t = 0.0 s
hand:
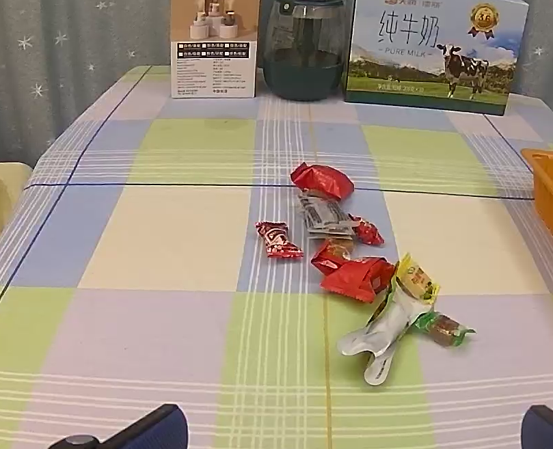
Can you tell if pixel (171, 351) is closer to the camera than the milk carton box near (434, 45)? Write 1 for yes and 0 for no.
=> 1
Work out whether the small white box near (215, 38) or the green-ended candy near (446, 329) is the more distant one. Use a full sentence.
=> Of the small white box near (215, 38) and the green-ended candy near (446, 329), the one with the larger depth is the small white box.
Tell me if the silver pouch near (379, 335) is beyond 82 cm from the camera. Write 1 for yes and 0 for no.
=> 0
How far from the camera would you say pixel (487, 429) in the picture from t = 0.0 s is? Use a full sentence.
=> The depth at pixel (487, 429) in the picture from t = 0.0 s is 31.7 cm.
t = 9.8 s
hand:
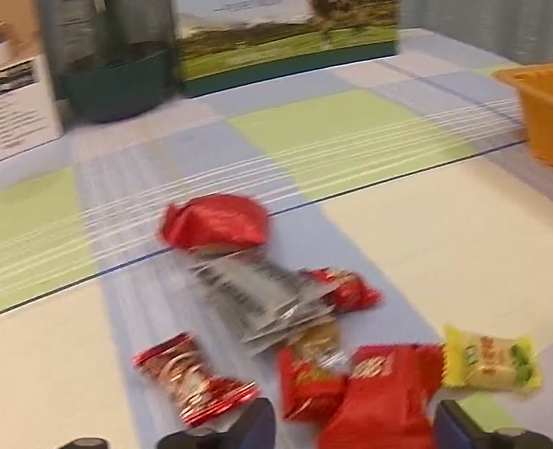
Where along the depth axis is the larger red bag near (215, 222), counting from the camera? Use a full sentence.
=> The z-distance from the camera to the larger red bag near (215, 222) is 28.5 cm.
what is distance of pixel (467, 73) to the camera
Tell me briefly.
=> In camera coordinates, pixel (467, 73) has a depth of 54.5 cm.
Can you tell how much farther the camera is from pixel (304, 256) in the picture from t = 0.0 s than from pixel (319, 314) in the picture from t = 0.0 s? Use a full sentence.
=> Compared with pixel (319, 314) in the picture from t = 0.0 s, pixel (304, 256) in the picture from t = 0.0 s is farther from the lens by 6.2 cm.
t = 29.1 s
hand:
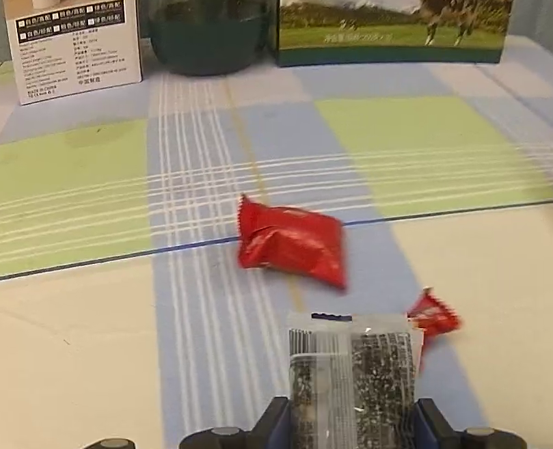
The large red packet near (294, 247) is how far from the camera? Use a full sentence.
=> The range from the camera to the large red packet near (294, 247) is 27.2 cm.
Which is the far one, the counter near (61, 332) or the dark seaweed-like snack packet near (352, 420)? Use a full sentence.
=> Measured from the camera, the farther of the counter near (61, 332) and the dark seaweed-like snack packet near (352, 420) is the counter.
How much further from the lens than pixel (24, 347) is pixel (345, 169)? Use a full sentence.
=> Relative to the camera, pixel (345, 169) is deeper than pixel (24, 347) by 12.0 cm.
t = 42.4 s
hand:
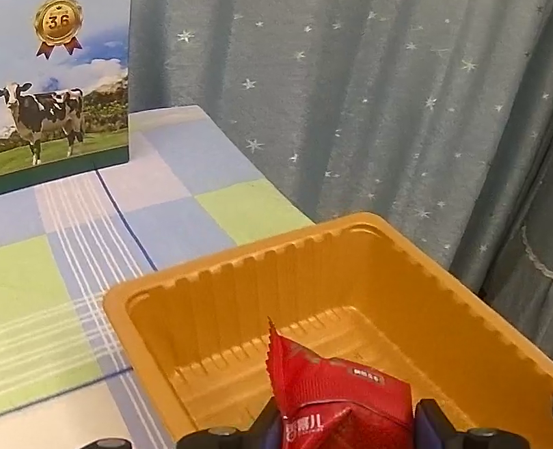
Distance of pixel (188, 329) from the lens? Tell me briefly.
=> Pixel (188, 329) sits 32.1 cm from the camera.
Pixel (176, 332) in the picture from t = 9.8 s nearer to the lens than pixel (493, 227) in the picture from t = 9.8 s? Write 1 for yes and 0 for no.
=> 1
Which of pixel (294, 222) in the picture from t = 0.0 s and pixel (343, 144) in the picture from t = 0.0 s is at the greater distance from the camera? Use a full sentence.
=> Out of pixel (294, 222) in the picture from t = 0.0 s and pixel (343, 144) in the picture from t = 0.0 s, the one further from the camera is pixel (343, 144) in the picture from t = 0.0 s.
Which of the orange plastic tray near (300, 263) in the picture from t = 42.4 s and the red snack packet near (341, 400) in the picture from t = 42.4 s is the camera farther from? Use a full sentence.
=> Of the orange plastic tray near (300, 263) in the picture from t = 42.4 s and the red snack packet near (341, 400) in the picture from t = 42.4 s, the more distant from the viewpoint is the orange plastic tray.
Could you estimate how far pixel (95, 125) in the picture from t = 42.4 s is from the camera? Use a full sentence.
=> Measured from the camera, pixel (95, 125) in the picture from t = 42.4 s is 49.9 cm away.
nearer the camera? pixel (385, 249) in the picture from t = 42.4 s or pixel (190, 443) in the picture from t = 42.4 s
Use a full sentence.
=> Between pixel (385, 249) in the picture from t = 42.4 s and pixel (190, 443) in the picture from t = 42.4 s, the lens is nearest to pixel (190, 443) in the picture from t = 42.4 s.
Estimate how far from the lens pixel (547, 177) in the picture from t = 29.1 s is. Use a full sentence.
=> The range from the camera to pixel (547, 177) in the picture from t = 29.1 s is 36.7 cm.
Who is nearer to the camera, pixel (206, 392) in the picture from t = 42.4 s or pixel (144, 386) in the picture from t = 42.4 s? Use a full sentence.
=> Comparing pixel (206, 392) in the picture from t = 42.4 s and pixel (144, 386) in the picture from t = 42.4 s, the smaller distance from the camera belongs to pixel (144, 386) in the picture from t = 42.4 s.
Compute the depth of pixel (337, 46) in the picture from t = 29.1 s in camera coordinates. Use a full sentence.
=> Pixel (337, 46) in the picture from t = 29.1 s lies at roughly 51.7 cm from the camera.
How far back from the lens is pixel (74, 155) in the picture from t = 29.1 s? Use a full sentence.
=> The estimated depth of pixel (74, 155) in the picture from t = 29.1 s from the camera is 39.0 cm.
